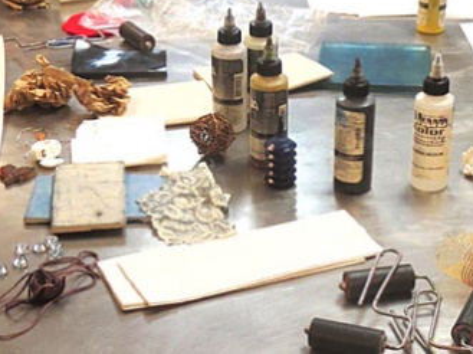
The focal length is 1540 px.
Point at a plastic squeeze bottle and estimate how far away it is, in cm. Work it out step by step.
Pixel: (354, 134)
Edges: (351, 193), (357, 59)
Size in the image = sqrt((357 - 351)^2 + (193 - 59)^2) = 134 px
Real size: about 17.1 cm
Distance = focal length * real size / size in the image = 1540 * 17.1 / 134 = 196.5 cm
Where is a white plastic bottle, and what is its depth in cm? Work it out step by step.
Pixel: (433, 131)
Edges: (427, 190), (437, 53)
Size in the image = sqrt((437 - 427)^2 + (190 - 53)^2) = 137 px
Real size: about 17.5 cm
Distance = focal length * real size / size in the image = 1540 * 17.5 / 137 = 196.7 cm
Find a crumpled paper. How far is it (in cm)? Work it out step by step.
Pixel: (63, 88)
Edges: (13, 87), (130, 97)
Size in the image = sqrt((130 - 13)^2 + (97 - 87)^2) = 117 px
Real size: about 16.8 cm
Distance = focal length * real size / size in the image = 1540 * 16.8 / 117 = 221.1 cm
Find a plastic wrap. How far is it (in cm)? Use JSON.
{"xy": [193, 6], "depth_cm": 255.3}
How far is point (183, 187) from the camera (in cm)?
200.6
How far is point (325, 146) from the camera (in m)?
2.11
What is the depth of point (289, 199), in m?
2.00
